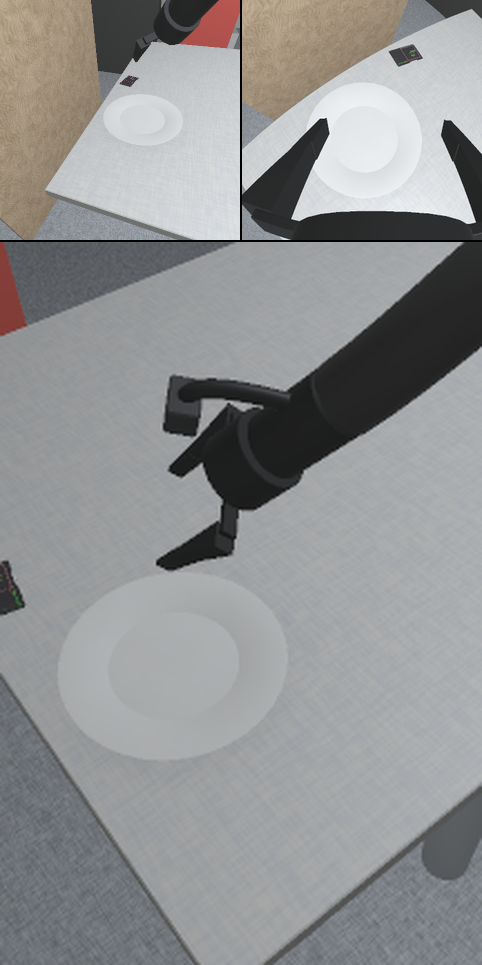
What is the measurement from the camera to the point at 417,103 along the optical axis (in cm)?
39.3

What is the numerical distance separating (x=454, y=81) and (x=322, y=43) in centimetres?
64.0

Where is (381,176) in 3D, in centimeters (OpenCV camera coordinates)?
(4.0, 11.8, 33.8)

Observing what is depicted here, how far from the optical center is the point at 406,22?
4.791 feet

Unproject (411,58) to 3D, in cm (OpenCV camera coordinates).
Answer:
(13.3, -16.7, 42.3)

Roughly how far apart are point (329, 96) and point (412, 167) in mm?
238

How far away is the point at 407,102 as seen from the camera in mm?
376

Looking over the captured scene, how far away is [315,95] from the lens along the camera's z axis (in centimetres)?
37.8

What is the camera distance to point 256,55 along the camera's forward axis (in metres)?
0.54

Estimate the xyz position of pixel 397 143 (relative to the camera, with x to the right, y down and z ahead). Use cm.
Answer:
(7.8, 5.2, 36.2)

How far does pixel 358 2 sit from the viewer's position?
64.4 centimetres

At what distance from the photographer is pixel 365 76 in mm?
399

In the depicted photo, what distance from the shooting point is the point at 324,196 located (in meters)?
0.33

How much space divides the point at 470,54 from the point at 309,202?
0.64 m

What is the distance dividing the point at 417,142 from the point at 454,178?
143 mm

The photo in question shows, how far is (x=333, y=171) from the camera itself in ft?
1.09
